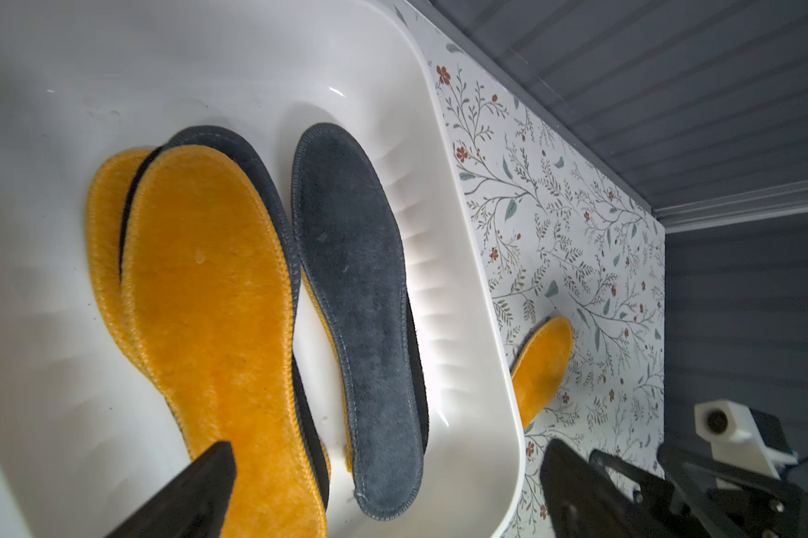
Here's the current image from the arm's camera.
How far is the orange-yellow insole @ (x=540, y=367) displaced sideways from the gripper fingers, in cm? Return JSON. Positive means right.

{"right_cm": 18.1}

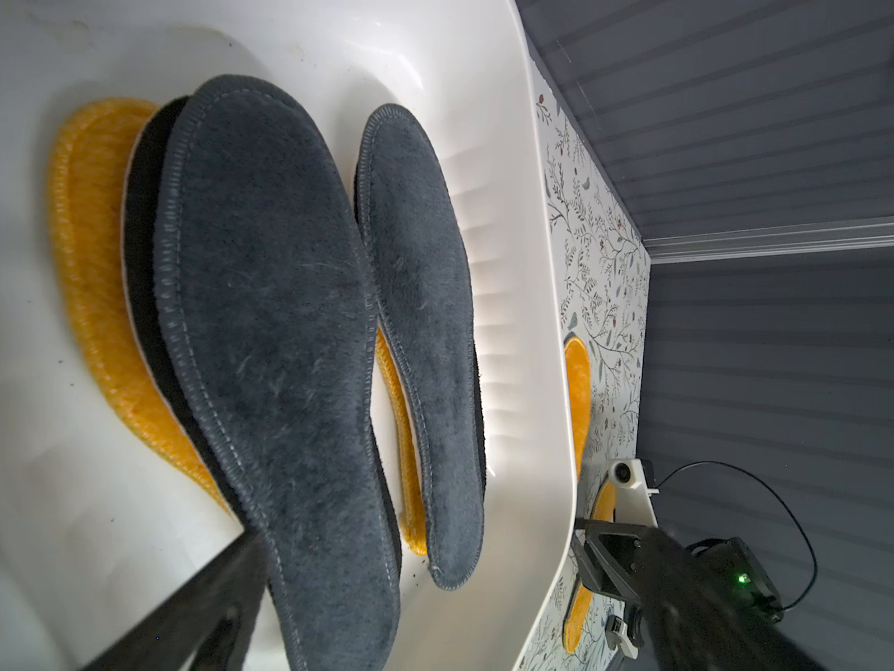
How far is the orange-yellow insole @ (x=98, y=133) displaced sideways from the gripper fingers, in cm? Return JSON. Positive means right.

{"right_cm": -11.2}

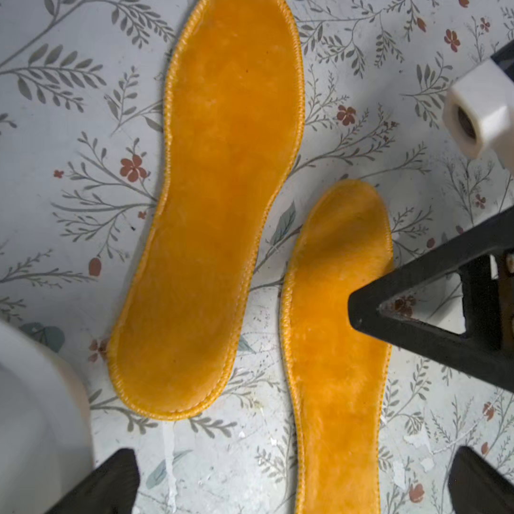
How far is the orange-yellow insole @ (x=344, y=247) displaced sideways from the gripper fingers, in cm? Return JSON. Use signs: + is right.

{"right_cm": 3.3}

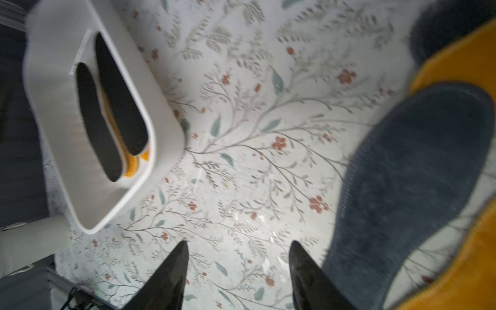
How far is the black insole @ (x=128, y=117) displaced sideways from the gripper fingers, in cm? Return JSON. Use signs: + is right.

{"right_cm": -18.2}

